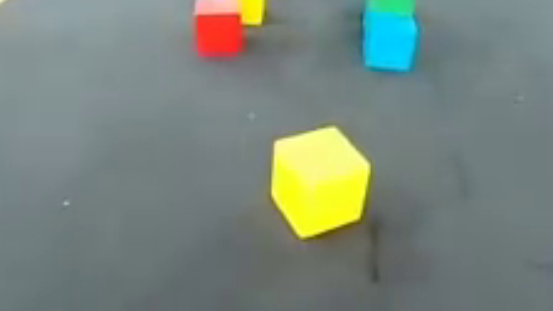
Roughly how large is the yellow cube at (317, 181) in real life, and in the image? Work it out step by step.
Physical span ≈ 4.3 cm
Opposite edges: (271, 194), (369, 168)
Span in the image = √((369 − 271)² + (194 − 168)²) = 101 px
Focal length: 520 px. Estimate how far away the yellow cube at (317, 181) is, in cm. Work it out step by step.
Depth = focal length × physical span ÷ span in the image = 520 × 4.3 ÷ 101 = 22.1 cm
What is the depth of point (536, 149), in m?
0.28
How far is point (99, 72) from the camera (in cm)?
30.6
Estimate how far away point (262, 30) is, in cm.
36.3
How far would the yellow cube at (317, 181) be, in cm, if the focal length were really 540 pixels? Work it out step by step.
Depth = focal length × physical span ÷ span in the image = 540 × 4.3 ÷ 101 = 23.0 cm
